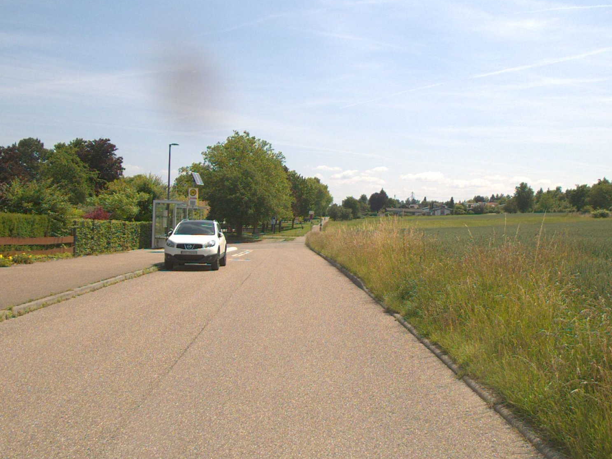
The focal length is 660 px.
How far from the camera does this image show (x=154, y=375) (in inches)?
263

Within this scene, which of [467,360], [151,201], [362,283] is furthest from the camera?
[151,201]

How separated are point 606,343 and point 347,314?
7040mm

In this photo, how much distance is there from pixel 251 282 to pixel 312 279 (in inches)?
78.5

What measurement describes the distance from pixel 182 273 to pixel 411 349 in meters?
13.3

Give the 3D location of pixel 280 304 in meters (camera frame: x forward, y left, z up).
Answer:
(12.49, 0.48, -1.34)

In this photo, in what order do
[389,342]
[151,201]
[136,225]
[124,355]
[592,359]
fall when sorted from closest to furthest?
1. [592,359]
2. [124,355]
3. [389,342]
4. [136,225]
5. [151,201]

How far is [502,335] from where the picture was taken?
6402mm

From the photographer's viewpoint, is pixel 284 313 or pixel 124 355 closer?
pixel 124 355

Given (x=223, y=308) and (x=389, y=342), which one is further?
(x=223, y=308)

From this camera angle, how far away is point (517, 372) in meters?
5.69

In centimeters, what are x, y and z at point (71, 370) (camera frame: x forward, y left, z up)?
(686, 241, -138)

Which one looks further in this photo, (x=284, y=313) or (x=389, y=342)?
(x=284, y=313)

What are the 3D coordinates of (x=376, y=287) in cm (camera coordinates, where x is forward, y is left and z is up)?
(1395, -148, -116)

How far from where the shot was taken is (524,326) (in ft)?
21.7

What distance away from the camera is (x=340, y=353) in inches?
308

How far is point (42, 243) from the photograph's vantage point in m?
21.6

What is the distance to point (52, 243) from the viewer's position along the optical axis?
2242 centimetres

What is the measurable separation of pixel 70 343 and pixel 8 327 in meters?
1.71

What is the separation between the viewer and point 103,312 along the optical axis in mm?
11193

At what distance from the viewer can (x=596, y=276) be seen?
23.2 feet

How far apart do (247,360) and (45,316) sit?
479 cm

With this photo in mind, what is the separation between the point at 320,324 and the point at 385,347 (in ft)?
6.62
